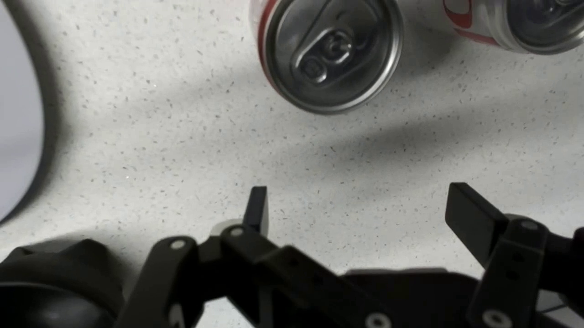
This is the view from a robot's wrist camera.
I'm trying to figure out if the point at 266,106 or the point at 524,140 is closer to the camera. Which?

the point at 266,106

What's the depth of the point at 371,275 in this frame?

around 3.6in

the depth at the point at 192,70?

around 8.7in

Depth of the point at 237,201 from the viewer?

around 10.9in

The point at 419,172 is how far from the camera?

around 11.6in

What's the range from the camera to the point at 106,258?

around 10.7in

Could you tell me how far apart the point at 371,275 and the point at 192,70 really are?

around 7.1in

